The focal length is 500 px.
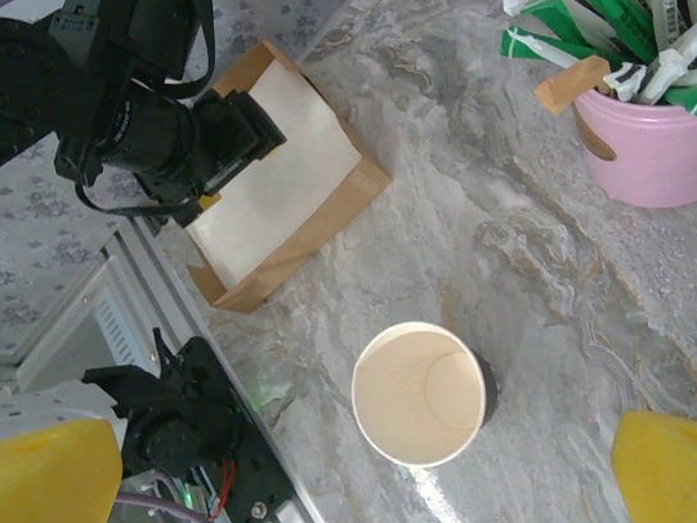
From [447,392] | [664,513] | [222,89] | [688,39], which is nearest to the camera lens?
[664,513]

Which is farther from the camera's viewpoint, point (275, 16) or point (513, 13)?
point (275, 16)

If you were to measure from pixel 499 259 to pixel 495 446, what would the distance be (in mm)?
147

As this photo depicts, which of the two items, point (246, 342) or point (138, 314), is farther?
point (138, 314)

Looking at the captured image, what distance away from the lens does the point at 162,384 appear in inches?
16.76

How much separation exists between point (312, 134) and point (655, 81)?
349 millimetres

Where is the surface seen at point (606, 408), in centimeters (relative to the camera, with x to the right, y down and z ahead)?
(18.4, 10.6, 35.6)

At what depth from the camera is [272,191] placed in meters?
0.53

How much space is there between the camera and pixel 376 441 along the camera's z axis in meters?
0.32

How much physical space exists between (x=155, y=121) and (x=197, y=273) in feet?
0.72

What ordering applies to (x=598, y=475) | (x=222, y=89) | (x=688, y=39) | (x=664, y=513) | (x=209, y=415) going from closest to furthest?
(x=664, y=513) < (x=688, y=39) < (x=598, y=475) < (x=209, y=415) < (x=222, y=89)

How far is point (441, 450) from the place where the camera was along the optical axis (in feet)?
1.06

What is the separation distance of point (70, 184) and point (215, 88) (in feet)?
0.68

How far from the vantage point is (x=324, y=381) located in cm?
47.0

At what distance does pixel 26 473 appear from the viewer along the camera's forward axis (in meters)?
0.07

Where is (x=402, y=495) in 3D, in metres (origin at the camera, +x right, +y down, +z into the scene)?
(0.044, 0.191, 0.414)

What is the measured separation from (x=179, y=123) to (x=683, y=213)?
14.33 inches

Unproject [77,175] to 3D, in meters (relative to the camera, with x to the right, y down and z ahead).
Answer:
(-0.161, -0.051, 0.301)

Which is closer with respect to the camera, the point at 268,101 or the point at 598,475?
the point at 598,475

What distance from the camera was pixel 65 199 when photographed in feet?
1.95

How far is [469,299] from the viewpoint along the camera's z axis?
42.1 centimetres

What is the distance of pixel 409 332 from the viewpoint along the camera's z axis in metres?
0.34

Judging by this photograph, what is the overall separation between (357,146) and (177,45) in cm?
18.6
